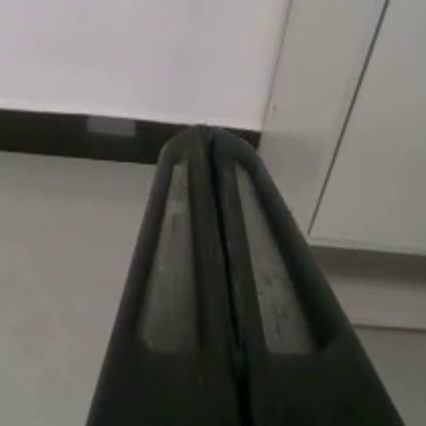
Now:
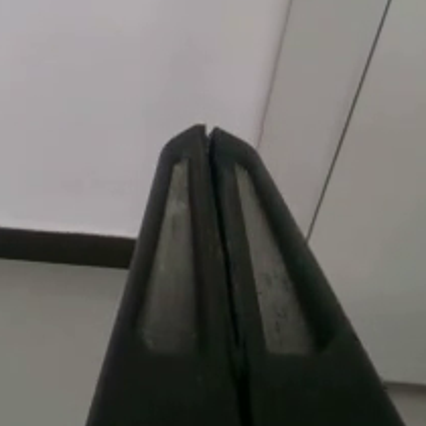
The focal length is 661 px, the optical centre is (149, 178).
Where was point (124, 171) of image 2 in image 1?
[134, 27]
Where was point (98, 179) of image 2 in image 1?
[103, 39]
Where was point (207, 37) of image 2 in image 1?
out of view
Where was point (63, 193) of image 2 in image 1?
[62, 59]
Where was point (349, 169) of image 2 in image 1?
out of view
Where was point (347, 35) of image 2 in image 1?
out of view
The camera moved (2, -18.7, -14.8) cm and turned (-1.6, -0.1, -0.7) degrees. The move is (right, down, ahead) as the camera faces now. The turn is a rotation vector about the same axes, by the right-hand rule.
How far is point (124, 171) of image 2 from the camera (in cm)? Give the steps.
Match in image 1: (134, 27)
Lens distortion: small
With the camera's turn undone = (134, 27) rotated by (1.6, 0.1, 0.7) degrees = (137, 7)
Shift in y = 7 − 171 = -164 px
Pixels from centre = 7 − 178 = -171 px
Depth = (focal length × move down − pixels from centre × move ahead) ÷ shift = (661 × (-18.7) − (-171) × (-14.8)) ÷ (-164) = (-12360.7 − 2530.8) ÷ (-164) = -14891.5 ÷ (-164) = 90.8 cm
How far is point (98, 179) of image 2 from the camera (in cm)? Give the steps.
Match in image 1: (103, 39)
Lens distortion: small
With the camera's turn undone = (103, 39) rotated by (1.6, 0.1, 0.7) degrees = (106, 19)
Shift in y = 19 − 179 = -160 px
Pixels from centre = 19 − 178 = -159 px
Depth = (focal length × move down − pixels from centre × move ahead) ÷ shift = (661 × (-18.7) − (-159) × (-14.8)) ÷ (-160) = (-12360.7 − 2353.2) ÷ (-160) = -14713.9 ÷ (-160) = 92.0 cm
